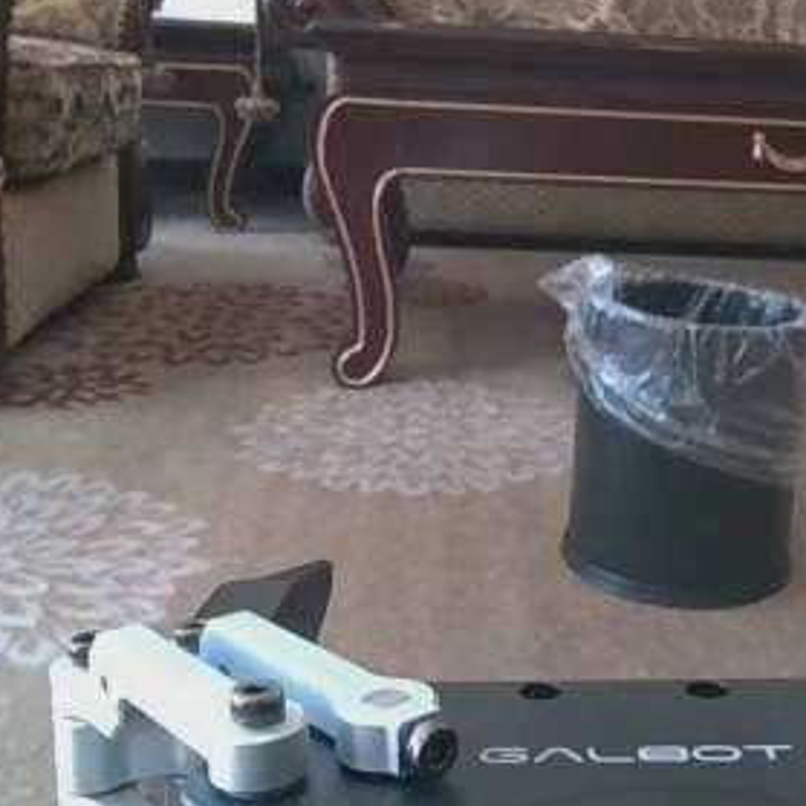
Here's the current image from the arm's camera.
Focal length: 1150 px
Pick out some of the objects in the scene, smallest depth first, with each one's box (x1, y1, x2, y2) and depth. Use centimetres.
1. patterned cushion: [6, 38, 142, 182]; 158.3 cm
2. wooden side table: [144, 20, 277, 231]; 270.5 cm

